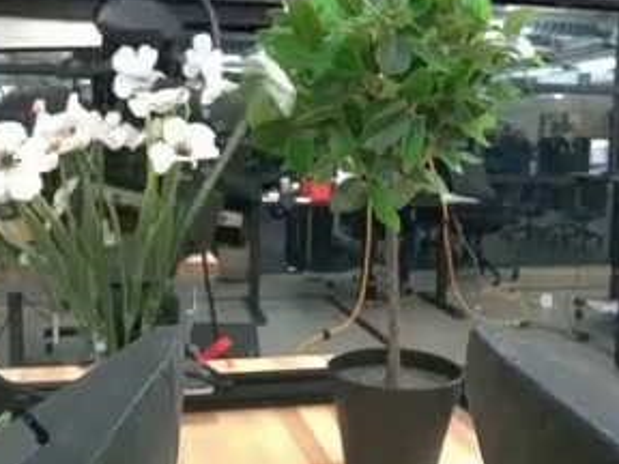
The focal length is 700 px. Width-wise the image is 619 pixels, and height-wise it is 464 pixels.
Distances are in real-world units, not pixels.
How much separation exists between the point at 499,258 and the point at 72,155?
5.169 meters

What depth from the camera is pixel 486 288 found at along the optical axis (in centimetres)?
524.1

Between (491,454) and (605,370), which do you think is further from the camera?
(605,370)

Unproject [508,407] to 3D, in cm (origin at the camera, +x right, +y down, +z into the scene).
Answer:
(2.6, 2.3, 9.3)

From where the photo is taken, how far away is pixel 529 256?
5.395 meters

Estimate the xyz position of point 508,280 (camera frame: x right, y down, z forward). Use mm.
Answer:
(1499, 368, 5385)

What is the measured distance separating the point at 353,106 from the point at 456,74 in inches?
3.08

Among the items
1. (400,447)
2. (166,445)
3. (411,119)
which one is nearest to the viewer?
(166,445)

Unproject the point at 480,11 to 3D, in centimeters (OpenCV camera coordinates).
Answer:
(12.3, -16.0, 51.8)

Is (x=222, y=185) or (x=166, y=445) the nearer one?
(x=166, y=445)

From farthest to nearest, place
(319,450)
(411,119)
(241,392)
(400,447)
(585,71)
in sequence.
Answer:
(585,71), (241,392), (319,450), (400,447), (411,119)

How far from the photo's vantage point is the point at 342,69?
0.502 meters

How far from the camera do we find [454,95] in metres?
0.524

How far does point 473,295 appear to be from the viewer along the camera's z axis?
5.101 meters

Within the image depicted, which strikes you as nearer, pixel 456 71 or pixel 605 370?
pixel 456 71

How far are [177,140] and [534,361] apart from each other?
1.380ft

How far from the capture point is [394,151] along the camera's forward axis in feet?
1.714

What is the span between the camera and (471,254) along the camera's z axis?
5.301 m

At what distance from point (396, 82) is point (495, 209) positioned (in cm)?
496.8

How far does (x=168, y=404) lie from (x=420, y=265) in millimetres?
5168

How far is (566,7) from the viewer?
5394 mm

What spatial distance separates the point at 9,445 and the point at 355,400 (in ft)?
1.819

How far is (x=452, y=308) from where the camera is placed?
15.882ft
